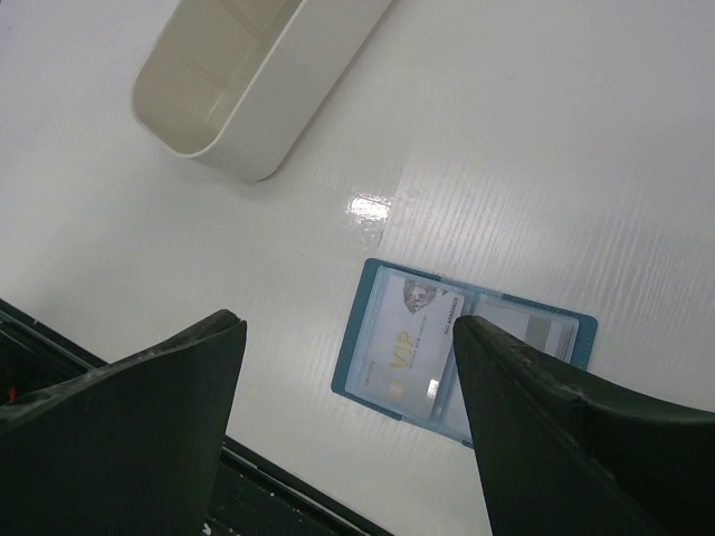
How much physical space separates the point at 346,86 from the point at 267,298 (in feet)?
0.598

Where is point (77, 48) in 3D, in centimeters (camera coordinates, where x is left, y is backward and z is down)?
(30.7, -48.0, -24.0)

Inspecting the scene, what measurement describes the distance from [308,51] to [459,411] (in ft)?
0.860

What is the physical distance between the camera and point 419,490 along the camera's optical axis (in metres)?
0.296

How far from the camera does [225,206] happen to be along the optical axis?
0.382m

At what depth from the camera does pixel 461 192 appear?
0.307 metres

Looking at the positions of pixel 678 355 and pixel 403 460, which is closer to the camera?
pixel 678 355

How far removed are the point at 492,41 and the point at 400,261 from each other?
0.170 m

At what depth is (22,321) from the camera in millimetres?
461

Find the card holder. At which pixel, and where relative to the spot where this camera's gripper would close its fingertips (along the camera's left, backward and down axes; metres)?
[404, 344], offset (-0.037, -0.150, 0.036)

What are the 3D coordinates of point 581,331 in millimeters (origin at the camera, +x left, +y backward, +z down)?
(-139, -268, 41)

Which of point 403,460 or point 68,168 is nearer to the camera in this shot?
point 403,460

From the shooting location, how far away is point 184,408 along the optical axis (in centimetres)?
9.7

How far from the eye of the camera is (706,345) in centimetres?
24.6

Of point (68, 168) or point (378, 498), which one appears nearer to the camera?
point (378, 498)

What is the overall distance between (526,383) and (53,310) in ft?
1.644

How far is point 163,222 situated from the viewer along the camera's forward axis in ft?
1.331

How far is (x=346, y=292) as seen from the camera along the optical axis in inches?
13.01
